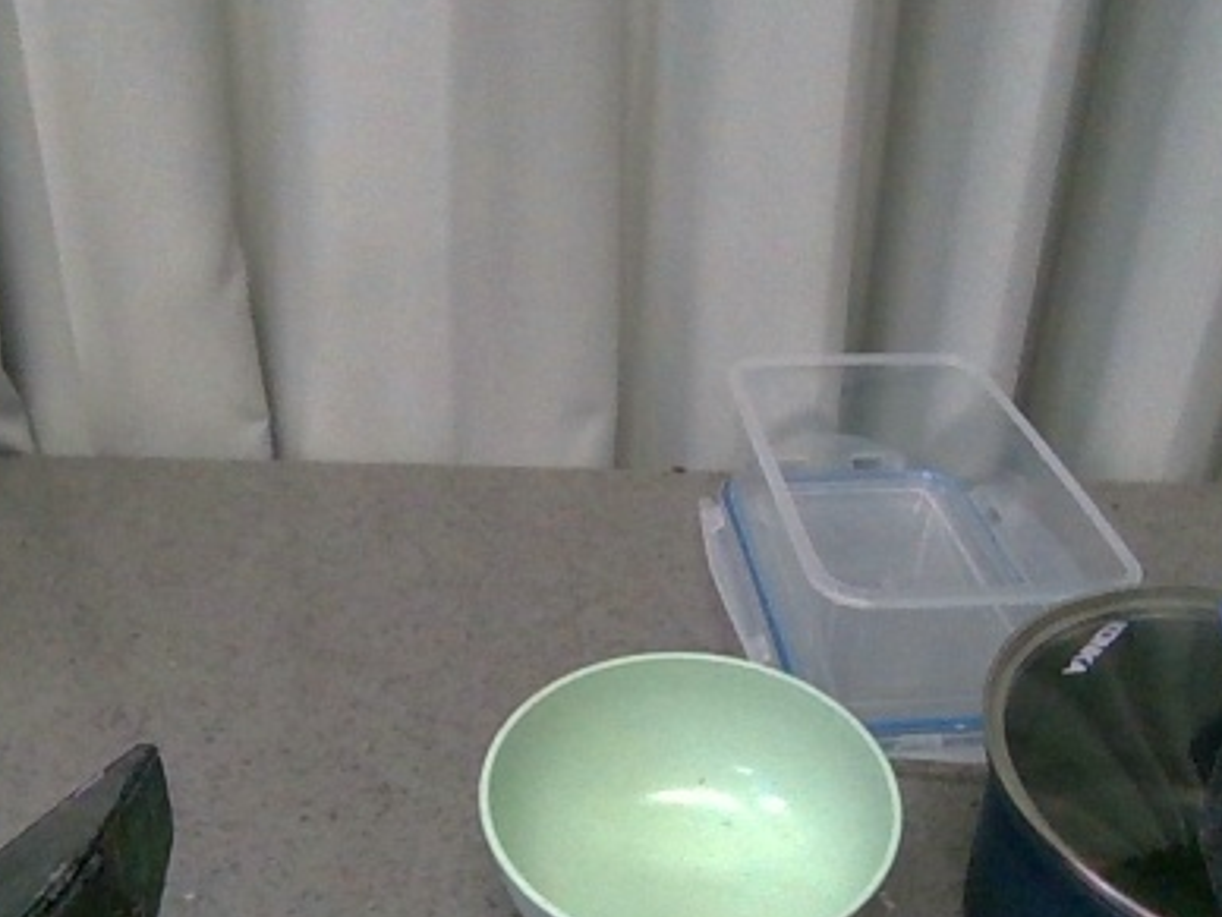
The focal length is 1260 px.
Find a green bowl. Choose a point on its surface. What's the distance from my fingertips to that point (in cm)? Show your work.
Where the fingertips would meet: at (658, 777), depth ≈ 10.0 cm
Green bowl: at (688, 808), depth ≈ 45.6 cm
Ahead = object depth - fingertip depth = 45.6 - 10.0 = 35.6 cm
Right of the fingertips ≈ 3.9 cm
Down from the fingertips ≈ 9.1 cm
Distance = √(ahead² + right² + down²) = √(35.6² + 3.9² + 9.1²) = 37.0 cm
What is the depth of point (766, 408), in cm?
67.8
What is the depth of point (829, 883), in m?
0.415
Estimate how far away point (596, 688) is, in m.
0.449
